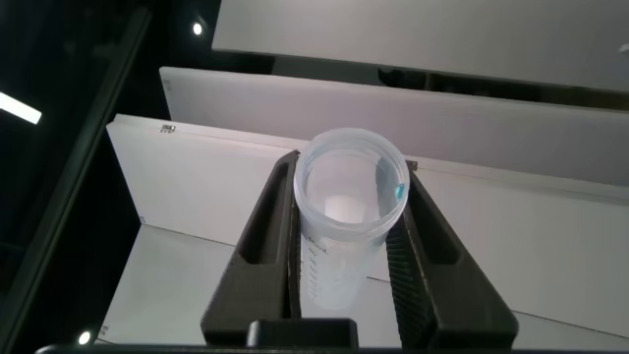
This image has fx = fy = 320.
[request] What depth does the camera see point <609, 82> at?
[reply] Depth: 118.8cm.
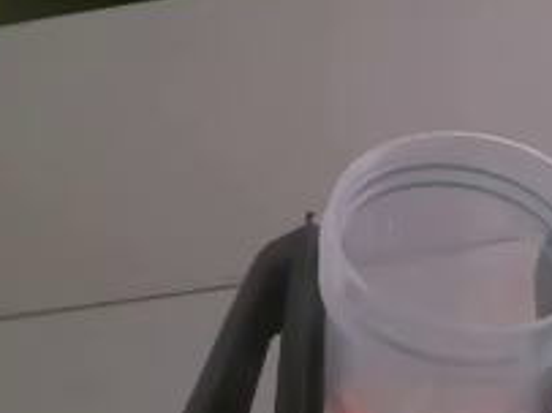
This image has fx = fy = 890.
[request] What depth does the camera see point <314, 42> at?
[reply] Depth: 119.7cm.
